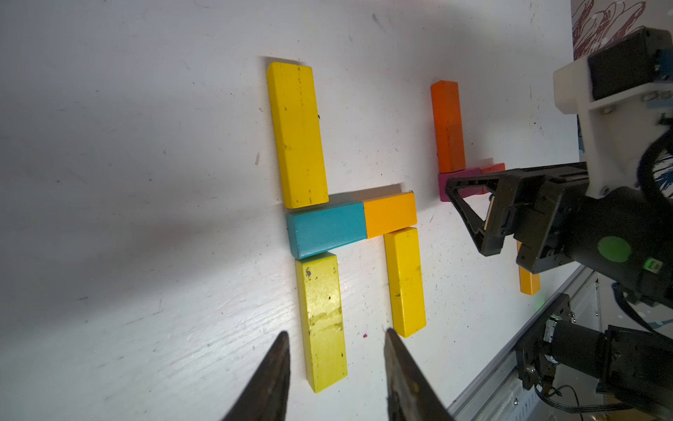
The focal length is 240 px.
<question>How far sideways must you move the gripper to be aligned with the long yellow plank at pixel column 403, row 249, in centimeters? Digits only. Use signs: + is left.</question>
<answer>-6.1</answer>
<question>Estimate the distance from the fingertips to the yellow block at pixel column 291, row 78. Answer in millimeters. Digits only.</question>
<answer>147</answer>
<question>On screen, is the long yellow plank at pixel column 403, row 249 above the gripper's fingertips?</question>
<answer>yes</answer>
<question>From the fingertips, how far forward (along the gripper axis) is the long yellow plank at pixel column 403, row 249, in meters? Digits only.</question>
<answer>0.110</answer>
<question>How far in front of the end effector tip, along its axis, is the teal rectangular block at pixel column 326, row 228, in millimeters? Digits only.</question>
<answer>83</answer>
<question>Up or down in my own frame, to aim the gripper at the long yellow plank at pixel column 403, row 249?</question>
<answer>down</answer>
